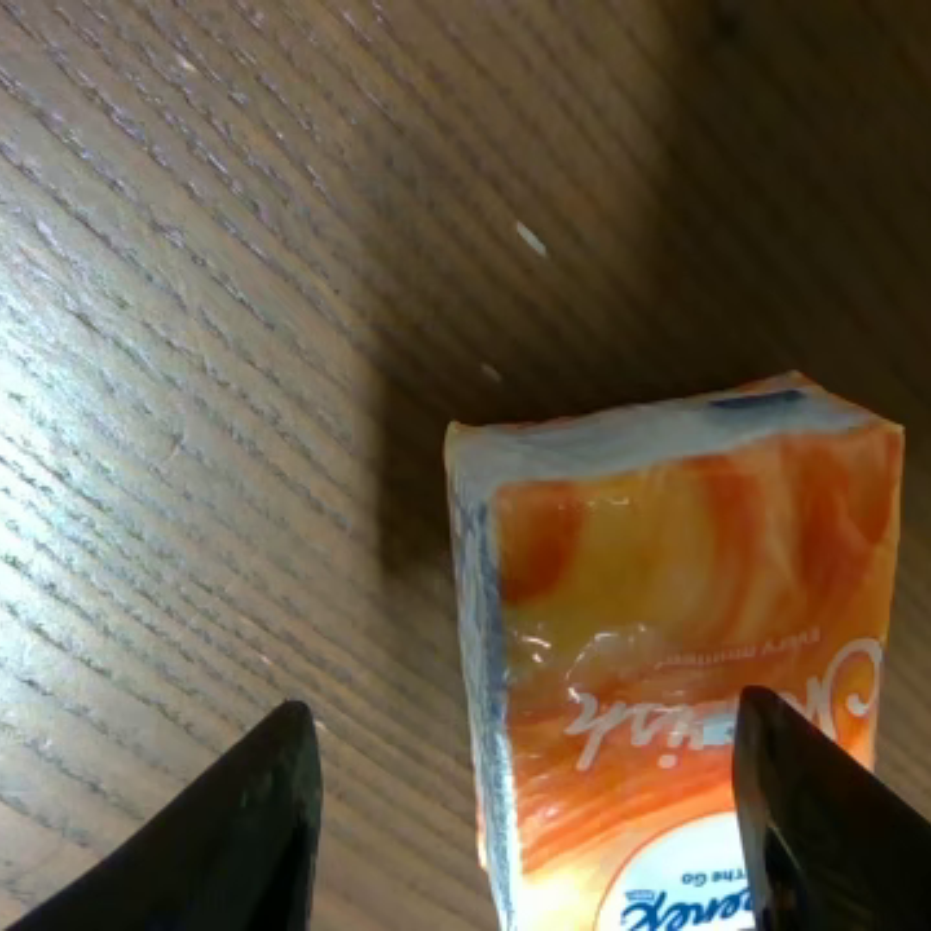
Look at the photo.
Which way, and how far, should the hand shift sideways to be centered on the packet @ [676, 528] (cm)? Right 1.8 centimetres
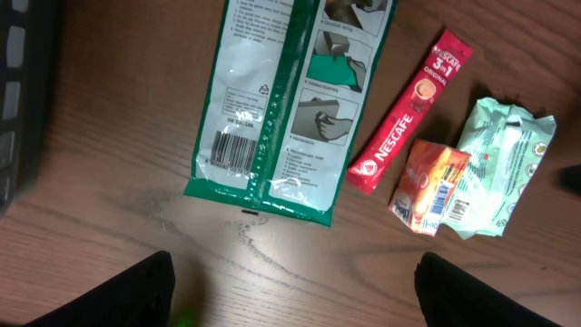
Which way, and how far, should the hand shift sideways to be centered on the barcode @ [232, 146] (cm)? Left 5.1 centimetres
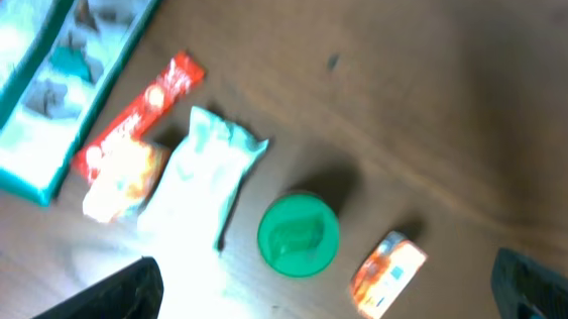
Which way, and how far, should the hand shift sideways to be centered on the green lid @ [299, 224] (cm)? Left 1.7 centimetres
